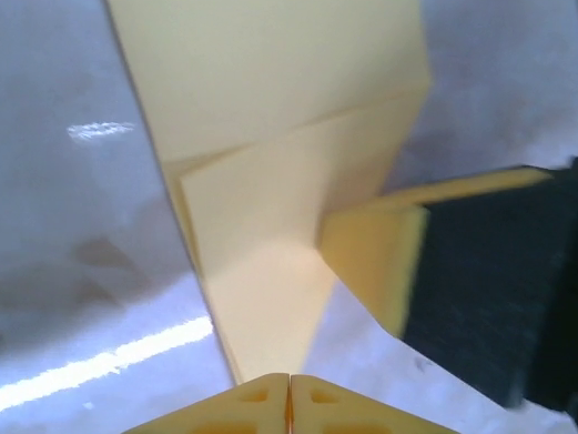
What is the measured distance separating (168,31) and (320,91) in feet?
0.15

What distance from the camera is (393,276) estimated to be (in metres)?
0.11

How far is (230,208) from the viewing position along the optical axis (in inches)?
4.74

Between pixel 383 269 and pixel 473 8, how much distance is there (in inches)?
4.29

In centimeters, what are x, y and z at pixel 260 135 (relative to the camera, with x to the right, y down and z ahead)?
(-0.8, -2.2, 12.1)

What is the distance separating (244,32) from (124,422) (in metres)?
0.11

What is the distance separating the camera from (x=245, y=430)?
69 mm

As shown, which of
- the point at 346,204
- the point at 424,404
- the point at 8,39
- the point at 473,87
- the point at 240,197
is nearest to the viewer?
the point at 8,39

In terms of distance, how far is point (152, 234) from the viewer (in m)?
0.11

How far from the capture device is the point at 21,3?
86 mm

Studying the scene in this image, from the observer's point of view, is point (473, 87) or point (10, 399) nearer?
point (10, 399)

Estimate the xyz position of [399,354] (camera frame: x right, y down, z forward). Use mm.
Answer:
(45, 56, 176)

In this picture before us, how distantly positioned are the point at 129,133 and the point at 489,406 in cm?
22.9

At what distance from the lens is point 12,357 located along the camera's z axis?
0.10 m

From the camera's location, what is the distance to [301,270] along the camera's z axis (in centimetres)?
13.9

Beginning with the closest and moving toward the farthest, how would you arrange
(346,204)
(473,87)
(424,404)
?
(346,204)
(473,87)
(424,404)

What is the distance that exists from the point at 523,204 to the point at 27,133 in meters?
0.11

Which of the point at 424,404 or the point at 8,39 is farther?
the point at 424,404

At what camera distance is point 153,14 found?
0.10 meters

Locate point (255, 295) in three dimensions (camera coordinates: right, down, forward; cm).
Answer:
(-1.0, 2.4, 13.1)

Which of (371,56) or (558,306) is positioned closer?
(558,306)

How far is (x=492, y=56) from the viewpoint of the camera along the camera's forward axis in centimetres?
17.0

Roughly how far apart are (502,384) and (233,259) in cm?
7.6
